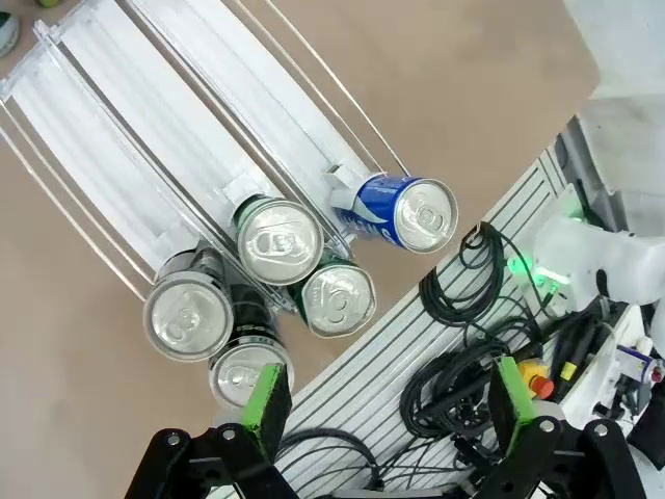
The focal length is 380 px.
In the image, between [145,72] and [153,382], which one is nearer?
[145,72]

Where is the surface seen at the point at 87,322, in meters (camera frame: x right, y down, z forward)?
(-0.247, 0.070, 0.322)

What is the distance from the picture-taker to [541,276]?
0.62 meters

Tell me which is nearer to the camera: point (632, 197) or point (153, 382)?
point (153, 382)

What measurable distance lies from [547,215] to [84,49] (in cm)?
75.9

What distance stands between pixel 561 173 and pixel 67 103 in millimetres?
799

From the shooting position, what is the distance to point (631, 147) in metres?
1.33

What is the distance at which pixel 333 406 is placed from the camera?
59.6cm

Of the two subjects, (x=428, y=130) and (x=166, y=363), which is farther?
(x=428, y=130)

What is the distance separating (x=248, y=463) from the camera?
84 mm

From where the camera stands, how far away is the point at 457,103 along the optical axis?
1.302 feet

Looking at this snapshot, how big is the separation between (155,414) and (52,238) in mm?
217

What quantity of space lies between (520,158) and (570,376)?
0.58 m

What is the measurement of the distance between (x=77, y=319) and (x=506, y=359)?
0.38 metres

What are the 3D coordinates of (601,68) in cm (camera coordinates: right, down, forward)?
(122.8, -84.7, 124.9)

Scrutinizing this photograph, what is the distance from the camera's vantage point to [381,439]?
64.4cm

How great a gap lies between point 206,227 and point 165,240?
40 mm

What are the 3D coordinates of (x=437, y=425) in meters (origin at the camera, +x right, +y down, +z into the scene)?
(0.202, 0.326, 0.647)

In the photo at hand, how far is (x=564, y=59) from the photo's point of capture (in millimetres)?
440

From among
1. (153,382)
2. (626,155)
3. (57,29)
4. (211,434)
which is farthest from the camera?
(626,155)

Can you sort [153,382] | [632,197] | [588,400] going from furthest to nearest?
[632,197] → [588,400] → [153,382]

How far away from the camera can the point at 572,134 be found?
5.449ft

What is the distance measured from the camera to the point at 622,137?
4.453ft
